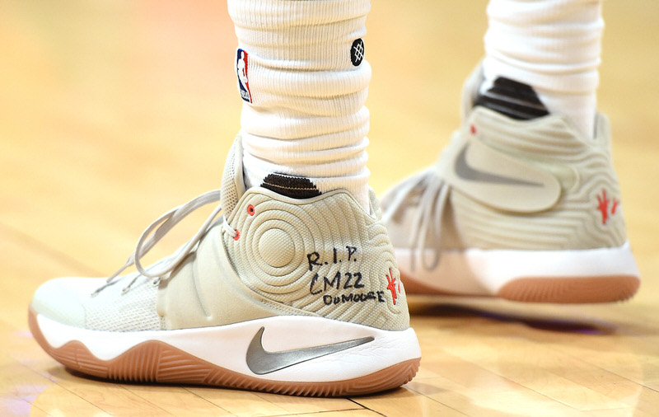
[request] Please report the distance between the lens and the white midsole at (274, 340).
A: 109.7cm B: 238.0cm
[reply] A
[request] Please report the distance between the lens and the white basketball shoe at (246, 299).
A: 217.6cm B: 110.0cm
[reply] B
[request] Please report the distance between the lens and the gum rubber outsole at (203, 371).
A: 111.6cm B: 54.0cm C: 26.1cm
[reply] A
[request] Please report the distance between the lens and the surface at (589, 193).
A: 425.4cm B: 135.1cm C: 239.7cm
[reply] B
[request] Please report the distance between the lens and the surface at (427, 297).
A: 79.4cm B: 285.0cm C: 540.0cm D: 150.4cm
[reply] D
